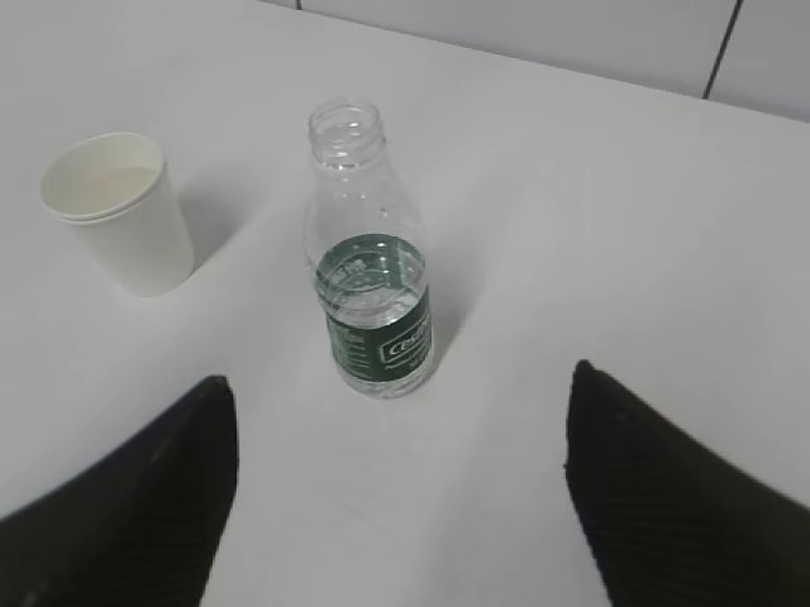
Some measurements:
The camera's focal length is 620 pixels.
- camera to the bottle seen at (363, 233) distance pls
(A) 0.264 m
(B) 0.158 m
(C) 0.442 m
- (A)
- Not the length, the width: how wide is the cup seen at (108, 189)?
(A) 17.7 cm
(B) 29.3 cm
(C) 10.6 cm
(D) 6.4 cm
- (D)
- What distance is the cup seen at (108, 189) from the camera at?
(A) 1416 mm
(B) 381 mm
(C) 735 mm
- (B)
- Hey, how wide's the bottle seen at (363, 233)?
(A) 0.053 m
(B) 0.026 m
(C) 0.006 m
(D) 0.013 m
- (A)
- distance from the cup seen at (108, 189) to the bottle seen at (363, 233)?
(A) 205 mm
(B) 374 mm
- (A)
